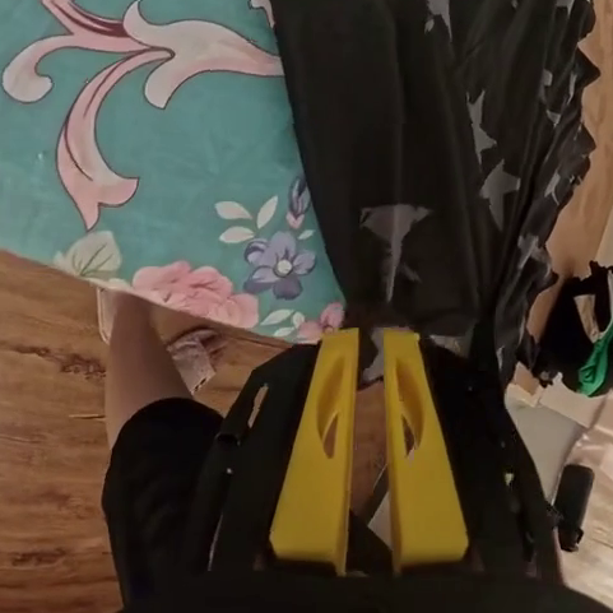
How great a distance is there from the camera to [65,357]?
0.68m

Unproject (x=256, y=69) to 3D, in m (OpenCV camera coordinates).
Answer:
(-0.027, -0.110, 0.150)

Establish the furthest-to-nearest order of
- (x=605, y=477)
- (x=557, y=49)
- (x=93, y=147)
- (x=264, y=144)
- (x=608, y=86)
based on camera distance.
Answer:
1. (x=605, y=477)
2. (x=608, y=86)
3. (x=557, y=49)
4. (x=264, y=144)
5. (x=93, y=147)

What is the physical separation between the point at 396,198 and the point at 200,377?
0.70 m

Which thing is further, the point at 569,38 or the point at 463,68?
the point at 569,38

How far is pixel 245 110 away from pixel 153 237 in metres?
0.07

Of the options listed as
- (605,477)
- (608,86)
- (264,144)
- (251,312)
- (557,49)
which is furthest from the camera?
(605,477)

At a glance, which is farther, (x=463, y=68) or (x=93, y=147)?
(x=463, y=68)

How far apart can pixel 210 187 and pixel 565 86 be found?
484 millimetres

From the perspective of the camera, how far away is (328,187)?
193 millimetres

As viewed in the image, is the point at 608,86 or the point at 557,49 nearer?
the point at 557,49

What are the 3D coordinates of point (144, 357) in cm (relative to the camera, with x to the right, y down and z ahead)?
(-21.8, 6.3, 45.8)

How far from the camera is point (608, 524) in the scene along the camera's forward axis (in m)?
0.93

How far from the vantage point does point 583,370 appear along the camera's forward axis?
76.7 cm

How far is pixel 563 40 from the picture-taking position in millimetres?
315

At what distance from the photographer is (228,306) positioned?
0.20m

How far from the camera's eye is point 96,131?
0.401 feet

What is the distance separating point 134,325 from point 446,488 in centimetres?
55.4

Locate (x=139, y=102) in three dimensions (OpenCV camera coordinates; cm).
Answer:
(-7.0, -8.2, 12.7)

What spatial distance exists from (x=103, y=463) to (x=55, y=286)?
0.47 meters

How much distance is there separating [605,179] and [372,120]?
3.737 feet

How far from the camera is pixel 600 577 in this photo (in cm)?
87.0

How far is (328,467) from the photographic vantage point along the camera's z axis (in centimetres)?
7.5
